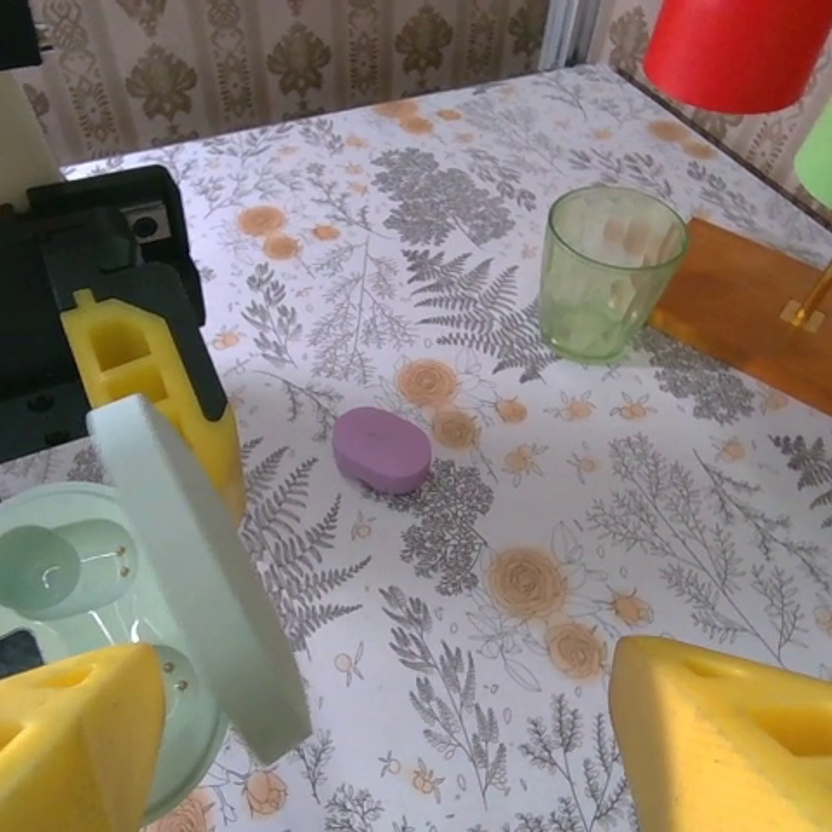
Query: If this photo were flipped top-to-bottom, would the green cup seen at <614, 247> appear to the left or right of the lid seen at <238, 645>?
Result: Right.
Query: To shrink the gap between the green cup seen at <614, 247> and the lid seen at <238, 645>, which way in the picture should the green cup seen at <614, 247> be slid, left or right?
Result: Left.
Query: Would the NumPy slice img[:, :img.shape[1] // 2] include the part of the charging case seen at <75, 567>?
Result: Yes.
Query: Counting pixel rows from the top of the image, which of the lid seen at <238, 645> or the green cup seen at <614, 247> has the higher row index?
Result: The lid.
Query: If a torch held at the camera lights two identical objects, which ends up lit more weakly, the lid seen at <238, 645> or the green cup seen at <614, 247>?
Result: The green cup.
